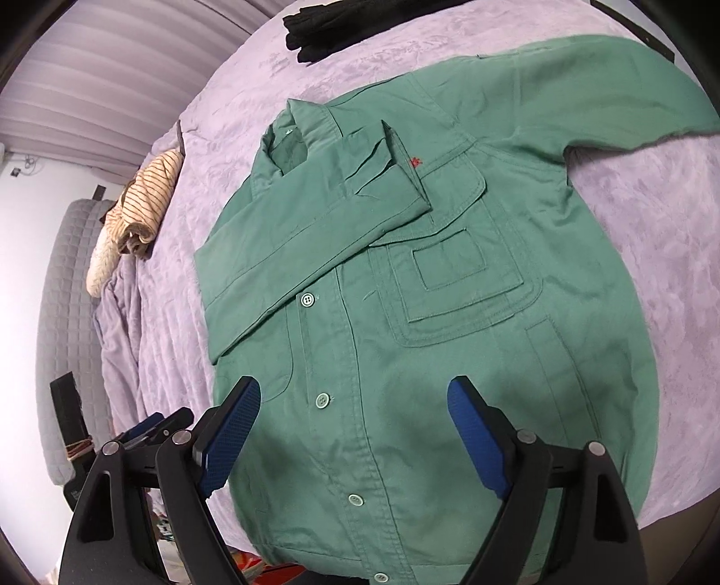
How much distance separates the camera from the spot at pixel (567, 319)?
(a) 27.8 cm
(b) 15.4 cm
b
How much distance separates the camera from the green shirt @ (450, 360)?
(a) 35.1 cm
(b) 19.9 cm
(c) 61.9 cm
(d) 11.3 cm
b
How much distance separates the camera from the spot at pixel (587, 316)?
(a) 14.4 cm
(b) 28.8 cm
a
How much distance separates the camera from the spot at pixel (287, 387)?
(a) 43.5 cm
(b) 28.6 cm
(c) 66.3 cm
b
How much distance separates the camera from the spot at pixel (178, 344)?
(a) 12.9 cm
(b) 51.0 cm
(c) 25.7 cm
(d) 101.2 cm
b
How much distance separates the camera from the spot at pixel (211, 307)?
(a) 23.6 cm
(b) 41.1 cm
b
